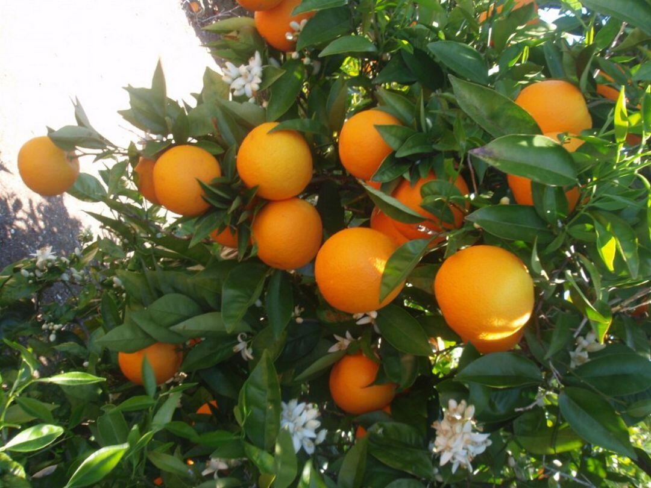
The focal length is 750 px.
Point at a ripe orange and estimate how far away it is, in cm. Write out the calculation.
Position in the image: (484, 296)
Edges: (463, 249), (509, 348)
Size in pixels = √((509 - 463)² + (348 - 249)²) = 109 px
Actual size ≈ 8.7 cm
Depth = focal length × actual size / size in pixels = 750 × 8.7 / 109 = 59.9 cm
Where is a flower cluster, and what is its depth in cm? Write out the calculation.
Position in the image: (459, 436)
Edges: (455, 400), (462, 466)
Size in pixels = √((462 - 455)² + (466 - 400)²) = 66 px
Actual size ≈ 6.0 cm
Depth = focal length × actual size / size in pixels = 750 × 6.0 / 66 = 68.2 cm
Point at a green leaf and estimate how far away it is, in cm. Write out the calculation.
Position in the image: (530, 159)
Edges: (471, 149), (575, 169)
Size in pixels = √((575 - 471)² + (169 - 149)²) = 106 px
Actual size ≈ 8.0 cm
Depth = focal length × actual size / size in pixels = 750 × 8.0 / 106 = 56.6 cm
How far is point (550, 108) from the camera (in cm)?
65.4
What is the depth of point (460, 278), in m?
0.604
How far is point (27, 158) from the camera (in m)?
0.880
